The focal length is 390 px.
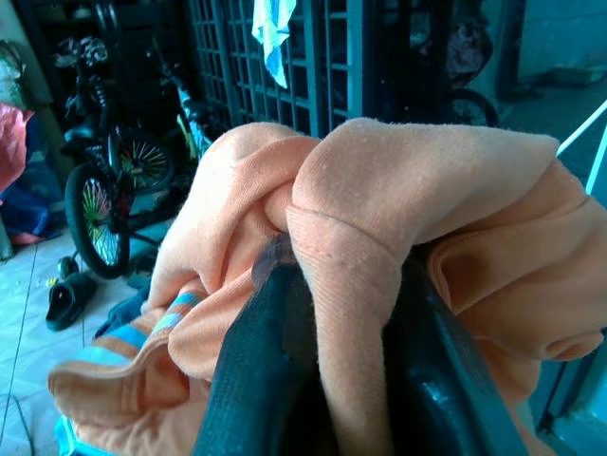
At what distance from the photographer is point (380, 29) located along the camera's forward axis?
984mm

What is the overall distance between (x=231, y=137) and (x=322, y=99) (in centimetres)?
109.6

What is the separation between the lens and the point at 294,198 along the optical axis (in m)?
0.066

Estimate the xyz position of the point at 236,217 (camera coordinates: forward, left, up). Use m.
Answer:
(0.098, 0.017, 0.001)

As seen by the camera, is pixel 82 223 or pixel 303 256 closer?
pixel 303 256

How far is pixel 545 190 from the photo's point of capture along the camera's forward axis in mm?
87

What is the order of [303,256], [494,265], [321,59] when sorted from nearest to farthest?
[303,256] < [494,265] < [321,59]

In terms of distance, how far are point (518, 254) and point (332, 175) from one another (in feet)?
0.170

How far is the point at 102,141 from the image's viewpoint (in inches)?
55.30

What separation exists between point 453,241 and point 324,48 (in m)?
1.131

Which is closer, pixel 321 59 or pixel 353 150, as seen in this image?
pixel 353 150

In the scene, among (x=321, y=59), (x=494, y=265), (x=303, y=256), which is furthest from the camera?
(x=321, y=59)

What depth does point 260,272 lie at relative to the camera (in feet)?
0.273

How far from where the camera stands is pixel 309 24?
1.061 metres

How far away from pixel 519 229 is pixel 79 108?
1638 mm

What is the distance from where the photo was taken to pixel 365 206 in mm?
61

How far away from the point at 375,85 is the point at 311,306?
1.043 metres

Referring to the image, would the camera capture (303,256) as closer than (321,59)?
Yes

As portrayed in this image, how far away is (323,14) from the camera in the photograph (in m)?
1.051

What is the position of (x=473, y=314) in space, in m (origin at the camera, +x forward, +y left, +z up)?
(0.098, -0.043, -0.024)

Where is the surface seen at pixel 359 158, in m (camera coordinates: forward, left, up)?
(0.067, -0.010, 0.011)

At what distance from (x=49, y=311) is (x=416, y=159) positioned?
1.476 metres

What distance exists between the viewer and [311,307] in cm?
6.3
